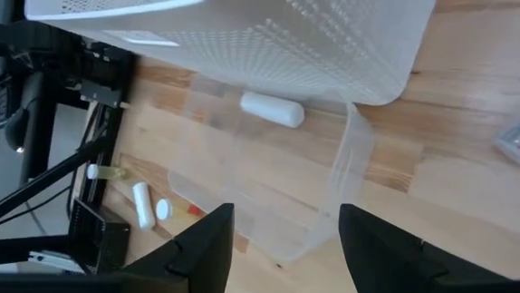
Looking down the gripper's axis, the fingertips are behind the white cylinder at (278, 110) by 0.215 metres.
